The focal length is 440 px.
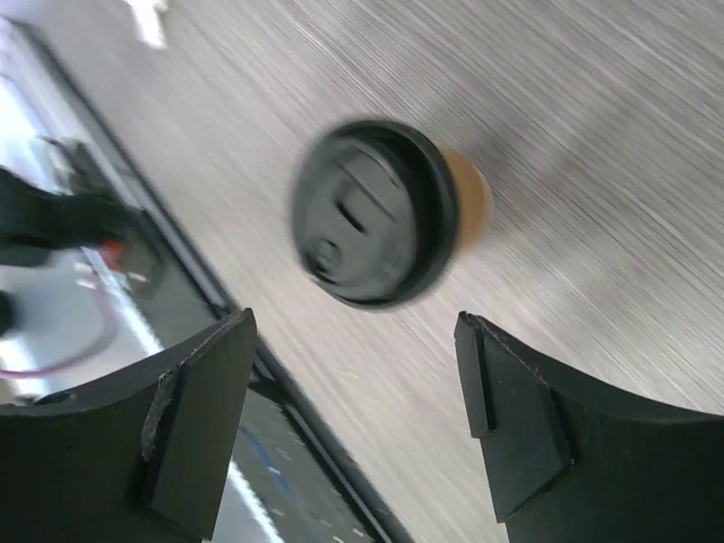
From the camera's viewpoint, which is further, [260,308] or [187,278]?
[187,278]

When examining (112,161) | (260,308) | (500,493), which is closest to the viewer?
(500,493)

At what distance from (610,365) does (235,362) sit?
20.8 cm

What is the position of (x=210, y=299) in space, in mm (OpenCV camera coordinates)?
(-154, 28, 446)

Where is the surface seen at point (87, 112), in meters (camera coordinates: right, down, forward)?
(-0.313, -0.180, 0.498)

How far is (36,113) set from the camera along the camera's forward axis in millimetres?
560

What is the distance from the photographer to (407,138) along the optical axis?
184 millimetres

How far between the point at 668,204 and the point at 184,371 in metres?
0.229

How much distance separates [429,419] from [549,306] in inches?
4.79

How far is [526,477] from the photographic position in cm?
9.2

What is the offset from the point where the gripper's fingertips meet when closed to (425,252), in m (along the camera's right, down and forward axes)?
(0.028, -0.025, 0.033)

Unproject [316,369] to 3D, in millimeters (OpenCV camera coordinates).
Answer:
(-40, 82, 371)

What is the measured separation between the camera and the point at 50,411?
6.1 centimetres

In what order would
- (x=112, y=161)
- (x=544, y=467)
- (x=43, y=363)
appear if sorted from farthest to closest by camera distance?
(x=43, y=363) → (x=112, y=161) → (x=544, y=467)

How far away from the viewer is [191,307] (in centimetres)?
45.1

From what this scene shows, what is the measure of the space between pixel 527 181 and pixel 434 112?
7.1 centimetres

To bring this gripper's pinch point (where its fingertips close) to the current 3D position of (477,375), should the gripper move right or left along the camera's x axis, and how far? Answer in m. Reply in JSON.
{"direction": "right", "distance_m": 0.037}

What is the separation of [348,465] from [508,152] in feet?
0.963

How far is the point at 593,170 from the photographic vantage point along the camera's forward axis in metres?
0.229

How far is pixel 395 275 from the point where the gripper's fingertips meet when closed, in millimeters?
43

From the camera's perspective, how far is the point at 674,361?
0.225 m

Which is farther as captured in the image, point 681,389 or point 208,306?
point 208,306

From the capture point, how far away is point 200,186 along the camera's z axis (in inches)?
16.08

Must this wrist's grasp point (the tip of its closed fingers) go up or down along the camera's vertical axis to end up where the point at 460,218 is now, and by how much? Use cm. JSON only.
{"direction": "up", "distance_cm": 4.0}

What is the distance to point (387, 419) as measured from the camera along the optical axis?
33.8cm

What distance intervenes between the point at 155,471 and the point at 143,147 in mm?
443
